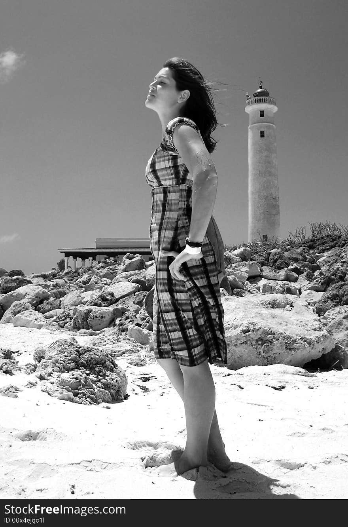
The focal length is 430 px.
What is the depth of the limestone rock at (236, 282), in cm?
636.7
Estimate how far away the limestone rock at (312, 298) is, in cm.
632.0
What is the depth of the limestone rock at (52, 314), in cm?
664.5
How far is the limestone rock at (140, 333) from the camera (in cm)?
485.5
